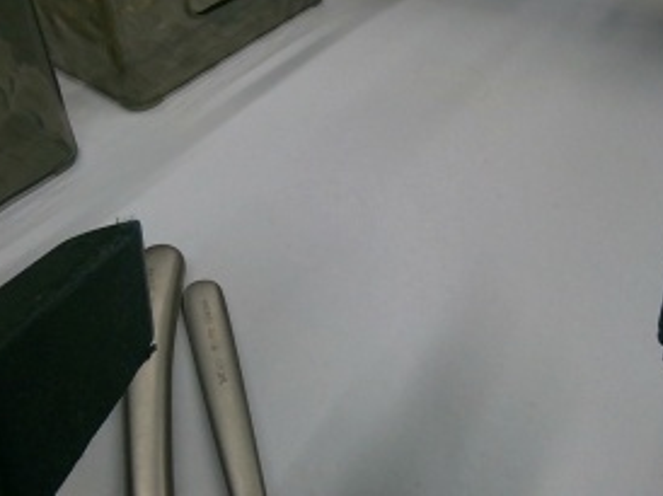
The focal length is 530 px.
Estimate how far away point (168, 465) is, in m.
0.136
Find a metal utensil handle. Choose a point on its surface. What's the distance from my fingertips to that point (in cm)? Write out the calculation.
Where the fingertips would meet: at (402, 240), depth ≈ 11.4 cm
Metal utensil handle: at (206, 315), depth ≈ 16.8 cm
Forward = object depth - fingertip depth = 16.8 - 11.4 = 5.4 cm
Right of the fingertips ≈ -5.8 cm
Down from the fingertips ≈ 2.8 cm
Distance = sqrt(forward^2 + right^2 + down^2) = sqrt(5.4^2 + (-5.8)^2 + 2.8^2) = 8.4 cm
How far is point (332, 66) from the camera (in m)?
0.280
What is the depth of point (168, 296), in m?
0.169
